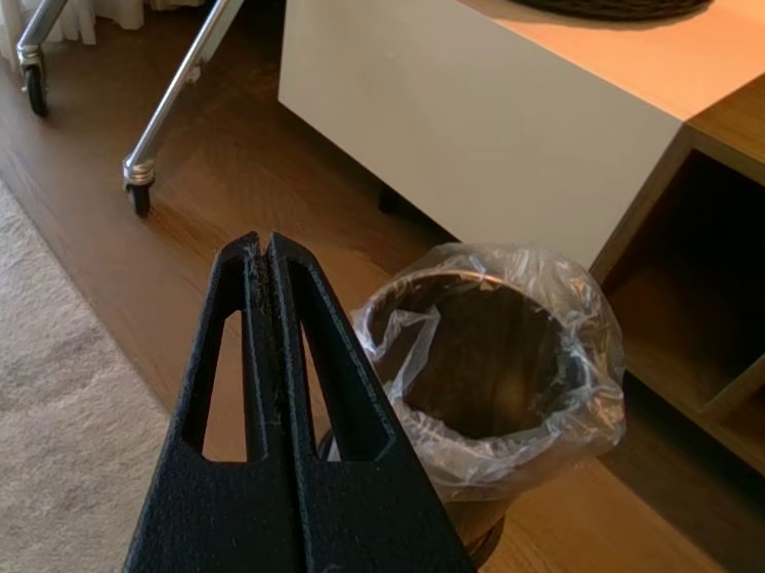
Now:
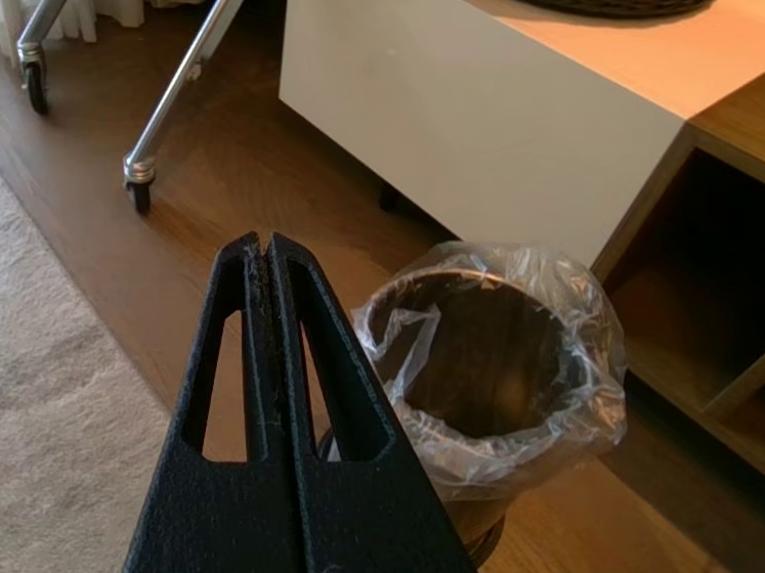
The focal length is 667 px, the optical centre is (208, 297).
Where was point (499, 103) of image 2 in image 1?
[497, 105]
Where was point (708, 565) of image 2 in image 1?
[707, 566]
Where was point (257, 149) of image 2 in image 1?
[256, 151]
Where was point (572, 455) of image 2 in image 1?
[571, 456]
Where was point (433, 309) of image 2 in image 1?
[432, 310]
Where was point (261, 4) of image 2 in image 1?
[260, 7]
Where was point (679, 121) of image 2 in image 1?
[677, 122]
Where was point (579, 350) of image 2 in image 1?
[577, 351]
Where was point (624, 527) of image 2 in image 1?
[623, 528]
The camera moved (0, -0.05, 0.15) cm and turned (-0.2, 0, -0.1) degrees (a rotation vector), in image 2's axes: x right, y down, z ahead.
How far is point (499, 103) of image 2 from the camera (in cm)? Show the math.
In image 1: (497, 105)
Lens distortion: small
Without the rotation = (497, 105) rotated by (0.2, 0, 0.1) degrees = (498, 103)
Disparity in x = 498 - 499 = -1 px, too small to triangulate
Depth: about 78.6 cm
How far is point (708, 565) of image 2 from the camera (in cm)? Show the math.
In image 1: (707, 566)
Lens distortion: small
Without the rotation = (707, 566) rotated by (0.2, 0, 0.1) degrees = (706, 564)
Disparity in x = 706 - 708 = -2 px, too small to triangulate
Depth: about 76.6 cm
